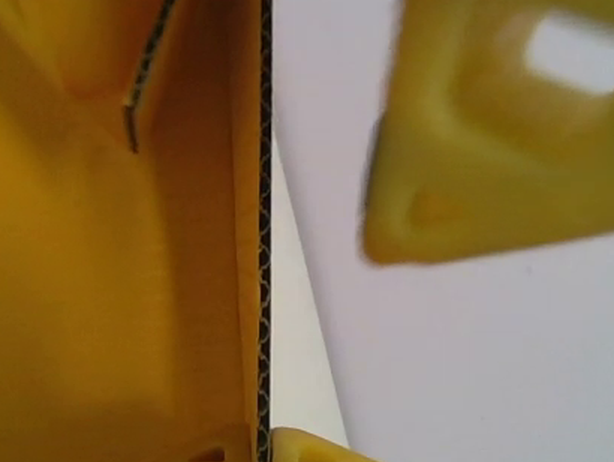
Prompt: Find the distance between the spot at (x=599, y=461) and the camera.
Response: approximately 45.1 centimeters

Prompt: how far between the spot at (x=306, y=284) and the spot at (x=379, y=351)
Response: approximately 8.4 centimeters

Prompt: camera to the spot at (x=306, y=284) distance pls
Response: approximately 50.4 centimeters

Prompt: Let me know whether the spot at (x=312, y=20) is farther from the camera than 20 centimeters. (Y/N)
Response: Y

